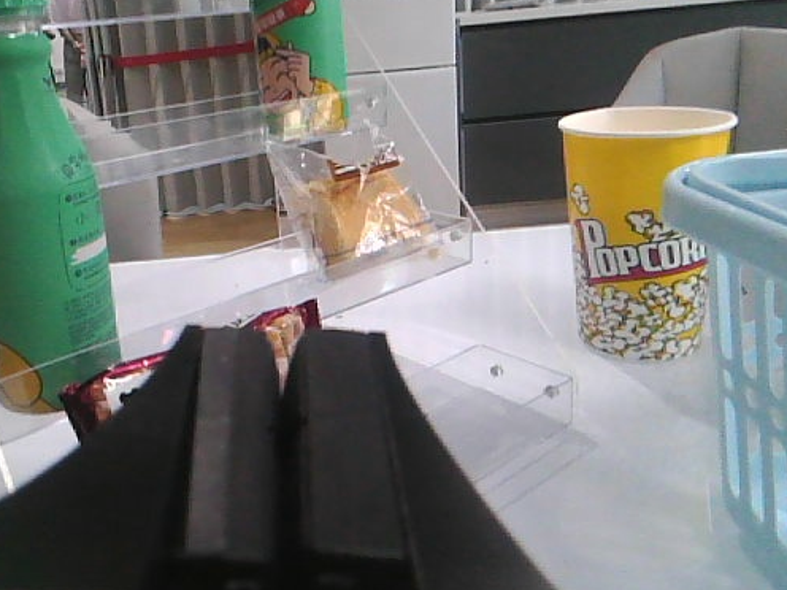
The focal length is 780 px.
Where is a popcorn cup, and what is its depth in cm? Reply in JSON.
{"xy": [643, 235], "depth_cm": 56.0}
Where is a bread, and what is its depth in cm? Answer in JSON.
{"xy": [356, 213], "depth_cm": 50.3}
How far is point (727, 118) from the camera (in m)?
0.570
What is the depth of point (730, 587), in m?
0.369
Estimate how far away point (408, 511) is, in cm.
7.6
